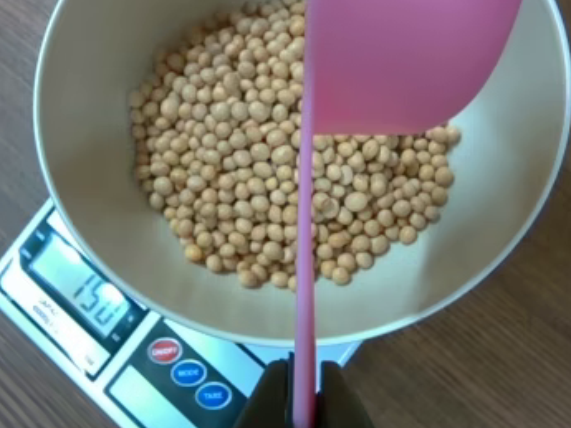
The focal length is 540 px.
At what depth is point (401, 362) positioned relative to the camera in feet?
0.792

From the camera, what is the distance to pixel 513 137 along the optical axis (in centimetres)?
17.7

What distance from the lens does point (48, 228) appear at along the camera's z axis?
0.825ft

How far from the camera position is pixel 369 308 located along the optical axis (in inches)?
6.67

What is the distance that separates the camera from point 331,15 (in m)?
0.090

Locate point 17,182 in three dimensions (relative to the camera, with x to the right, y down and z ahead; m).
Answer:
(-0.137, -0.016, 0.280)

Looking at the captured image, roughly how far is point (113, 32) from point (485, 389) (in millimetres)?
213

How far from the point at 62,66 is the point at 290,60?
3.26 inches

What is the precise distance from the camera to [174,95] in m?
0.215

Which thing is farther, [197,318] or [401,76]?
[197,318]

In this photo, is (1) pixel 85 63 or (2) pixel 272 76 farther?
(2) pixel 272 76

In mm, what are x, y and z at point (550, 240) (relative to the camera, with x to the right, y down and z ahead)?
(124, 12, 245)

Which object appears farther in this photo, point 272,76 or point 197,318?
point 272,76

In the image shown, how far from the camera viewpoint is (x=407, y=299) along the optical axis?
6.36 inches

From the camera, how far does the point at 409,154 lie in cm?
21.0

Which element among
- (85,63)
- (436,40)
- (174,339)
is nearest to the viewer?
(436,40)

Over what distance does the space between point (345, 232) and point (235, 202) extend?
44 millimetres

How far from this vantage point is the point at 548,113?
0.159 metres

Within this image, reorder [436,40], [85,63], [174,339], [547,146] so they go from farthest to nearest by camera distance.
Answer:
1. [174,339]
2. [85,63]
3. [547,146]
4. [436,40]

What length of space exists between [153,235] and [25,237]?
0.303 ft

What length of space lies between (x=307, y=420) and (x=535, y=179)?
116 mm

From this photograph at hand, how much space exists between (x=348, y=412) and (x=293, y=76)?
0.155 metres

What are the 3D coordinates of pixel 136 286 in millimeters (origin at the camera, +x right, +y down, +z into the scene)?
(-43, 21, 160)
